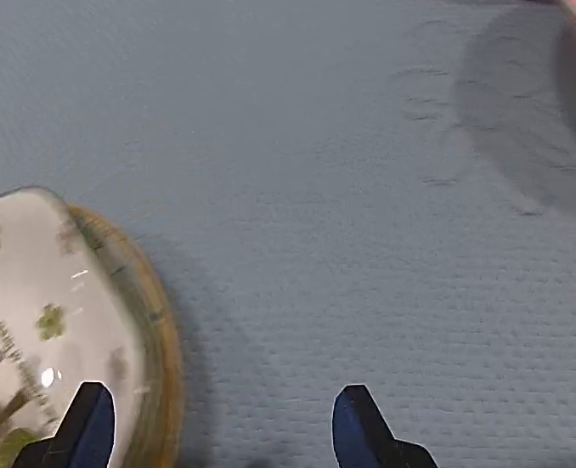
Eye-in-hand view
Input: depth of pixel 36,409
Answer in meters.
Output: around 0.198 meters
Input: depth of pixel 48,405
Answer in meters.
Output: around 0.198 meters
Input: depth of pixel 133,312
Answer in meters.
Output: around 0.179 meters
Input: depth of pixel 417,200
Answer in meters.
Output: around 0.215 meters
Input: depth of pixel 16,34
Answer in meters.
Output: around 0.351 meters
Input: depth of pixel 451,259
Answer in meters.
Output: around 0.201 meters
